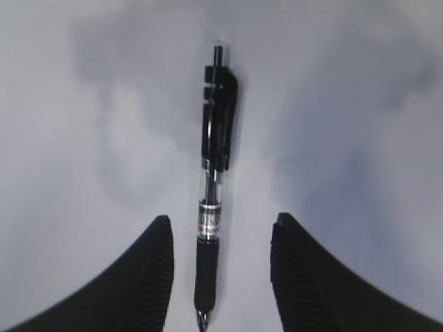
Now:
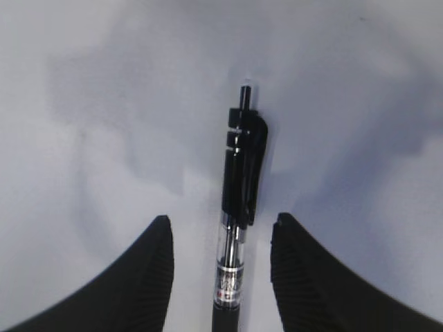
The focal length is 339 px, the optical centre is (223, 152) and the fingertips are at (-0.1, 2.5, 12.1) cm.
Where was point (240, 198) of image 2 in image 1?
[216, 144]
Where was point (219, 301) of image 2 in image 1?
[202, 236]
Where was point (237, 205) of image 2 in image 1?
[214, 151]
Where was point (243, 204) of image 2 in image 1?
[220, 150]
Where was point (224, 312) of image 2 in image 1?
[206, 244]
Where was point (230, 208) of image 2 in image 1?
[208, 154]
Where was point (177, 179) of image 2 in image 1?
[163, 128]
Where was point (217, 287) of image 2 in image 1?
[199, 223]
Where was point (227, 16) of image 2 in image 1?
out of view
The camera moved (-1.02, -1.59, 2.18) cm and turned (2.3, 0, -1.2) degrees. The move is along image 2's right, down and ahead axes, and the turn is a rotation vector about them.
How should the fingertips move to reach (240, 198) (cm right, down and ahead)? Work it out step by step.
Match in image 1: (216, 144)
Lens distortion: small
Without the rotation = (216, 144) rotated by (-2.3, 0, 1.2) degrees = (216, 157)
Shift in y = 157 - 198 = -41 px
Pixels from centre = 157 - 152 = 5 px
Depth = (focal length · move down - pixels from centre · move ahead) / shift = (339 · (-1.59) - 5 · 2.18) / (-41) = (-539.01 - 10.9) / (-41) = -549.91 / (-41) = 13.4 cm
Right of the camera = (x - centre x) · depth / focal length = (240 - 223) · 13.4 / 339 = 0.7 cm
Down from the camera = (y - centre y) · depth / focal length = (198 - 152) · 13.4 / 339 = 1.8 cm
Offset = (right, down, depth) - fingertips = (0.7, 1.8, 13.4) - (-0.1, 2.5, 12.1) = (0.8, -0.7, 1.3) cm
Between the fingers? maybe
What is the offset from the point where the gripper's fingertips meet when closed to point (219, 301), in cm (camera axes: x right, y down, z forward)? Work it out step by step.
Match in image 1: (202, 236)
Lens distortion: small
Without the rotation = (202, 236) rotated by (-2.3, 0, 1.2) degrees = (200, 250)
Shift in y = 250 - 301 = -51 px
Pixels from centre = 250 - 152 = 98 px
Depth = (focal length · move down - pixels from centre · move ahead) / shift = (339 · (-1.59) - 98 · 2.18) / (-51) = (-539.01 - 213.64) / (-51) = -752.65 / (-51) = 14.8 cm
Right of the camera = (x - centre x) · depth / focal length = (219 - 223) · 14.8 / 339 = -0.2 cm
Down from the camera = (y - centre y) · depth / focal length = (301 - 152) · 14.8 / 339 = 6.5 cm
Offset = (right, down, depth) - fingertips = (-0.2, 6.5, 14.8) - (-0.1, 2.5, 12.1) = (-0.1, 4.0, 2.7) cm
Between the fingers? no
